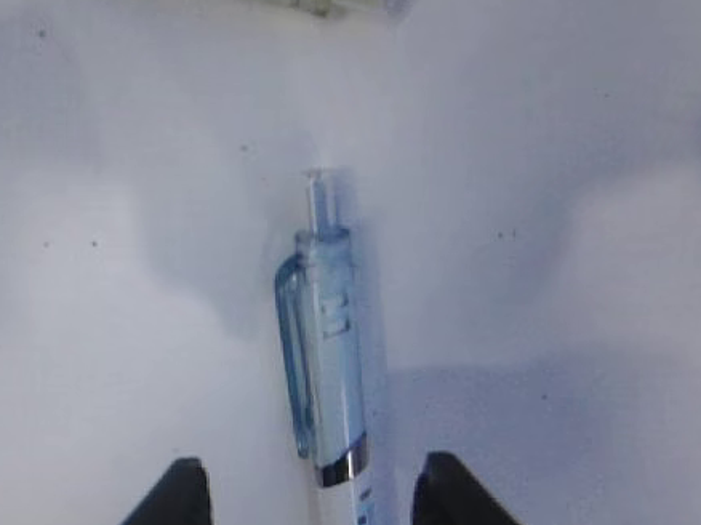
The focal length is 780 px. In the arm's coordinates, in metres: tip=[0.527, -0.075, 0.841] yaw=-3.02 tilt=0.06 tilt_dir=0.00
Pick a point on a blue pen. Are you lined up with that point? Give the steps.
Blue pen: pixel (332, 450)
Spot straight below the gripper: (313, 370)
Gap right in the picture ≈ 0.004 m
Gap up in the picture ≈ -0.018 m
Picture right, in the arm's axes = (cos(yaw), sin(yaw)) = (cos(-3.02), sin(-3.02)) = (-0.993, -0.121)
Picture up, in the arm's axes = (-sin(yaw), cos(yaw)) = (0.121, -0.993)
Move = gap right · picture right + gap up · picture up = 0.004 · (-0.993, -0.121) + (-0.018) · (0.121, -0.993) = (-0.006, 0.017) m
New position = tip + move = (0.527, -0.075) + (-0.006, 0.017) = (0.521, -0.058) m
Length of the move = √((-0.006)² + 0.017²) = 0.018 m
Lined up (within 0.02 m)? 0.018 < 0.02, so yes
